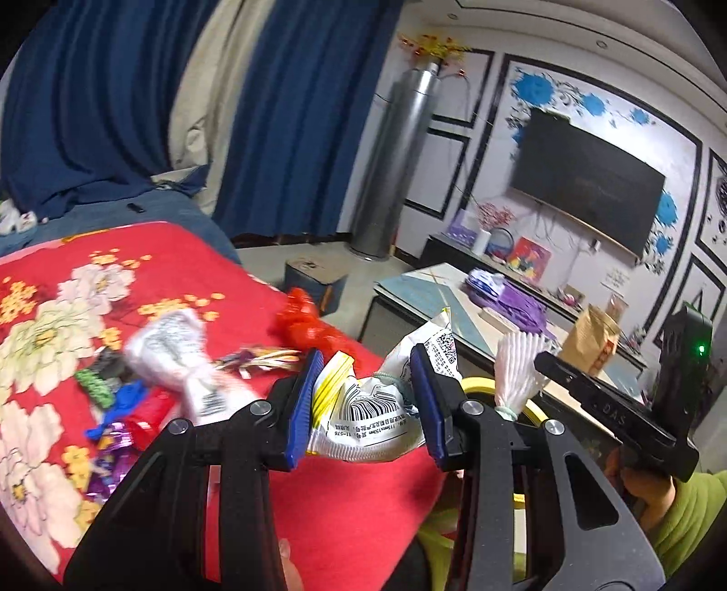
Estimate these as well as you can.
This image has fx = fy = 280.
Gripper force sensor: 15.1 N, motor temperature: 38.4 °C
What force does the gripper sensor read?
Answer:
The gripper force sensor reads 15.1 N.
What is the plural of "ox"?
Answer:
oxen
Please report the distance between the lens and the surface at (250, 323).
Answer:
352 millimetres
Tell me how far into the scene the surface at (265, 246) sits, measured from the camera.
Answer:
2100 millimetres
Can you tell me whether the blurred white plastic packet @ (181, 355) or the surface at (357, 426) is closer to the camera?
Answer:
the surface at (357, 426)
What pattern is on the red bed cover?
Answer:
large pale flowers
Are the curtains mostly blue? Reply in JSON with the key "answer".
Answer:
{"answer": "yes"}
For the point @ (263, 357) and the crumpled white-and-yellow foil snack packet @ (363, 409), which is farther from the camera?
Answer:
the point @ (263, 357)
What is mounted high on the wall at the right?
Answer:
It is a flat-screen TV with a dark screen.
